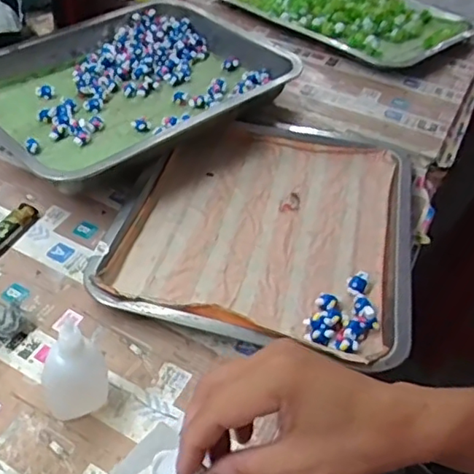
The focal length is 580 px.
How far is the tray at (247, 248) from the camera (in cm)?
55.5
